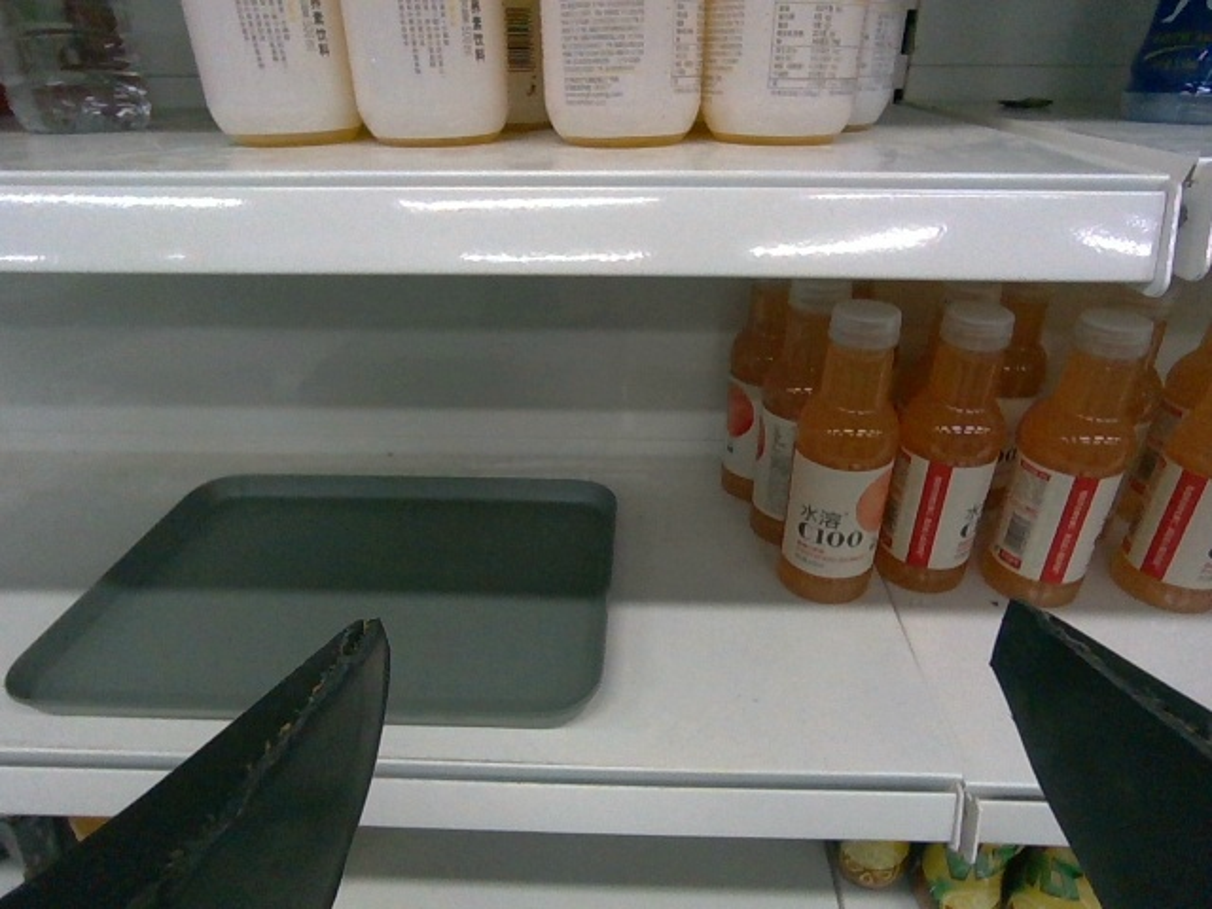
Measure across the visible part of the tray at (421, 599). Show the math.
Physical size ≈ 34.5 cm
Opposite edges: (90, 590), (605, 605)
Size in pixels = √((605 - 90)² + (605 - 590)²) = 515 px
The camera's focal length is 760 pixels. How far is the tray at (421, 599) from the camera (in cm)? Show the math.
Distance from the camera = focal length · physical size / size in pixels = 760 · 34.5 / 515 = 50.9 cm
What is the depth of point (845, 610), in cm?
50.0
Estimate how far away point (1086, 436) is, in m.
0.456
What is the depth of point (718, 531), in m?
0.582
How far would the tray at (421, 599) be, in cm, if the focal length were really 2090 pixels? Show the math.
Distance from the camera = focal length · physical size / size in pixels = 2090 · 34.5 / 515 = 140.0 cm
